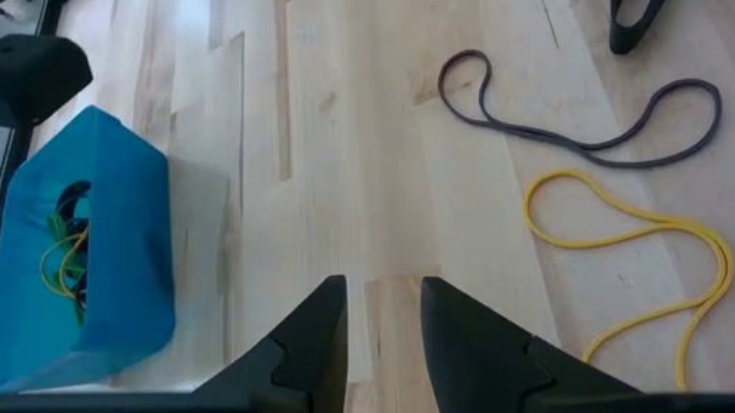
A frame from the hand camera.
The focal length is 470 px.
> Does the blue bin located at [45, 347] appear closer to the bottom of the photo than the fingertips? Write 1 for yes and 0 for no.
1
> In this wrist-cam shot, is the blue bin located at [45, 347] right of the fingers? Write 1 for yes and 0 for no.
0
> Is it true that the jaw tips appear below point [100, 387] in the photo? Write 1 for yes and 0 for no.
0
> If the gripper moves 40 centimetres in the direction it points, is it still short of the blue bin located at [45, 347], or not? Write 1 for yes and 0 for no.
0
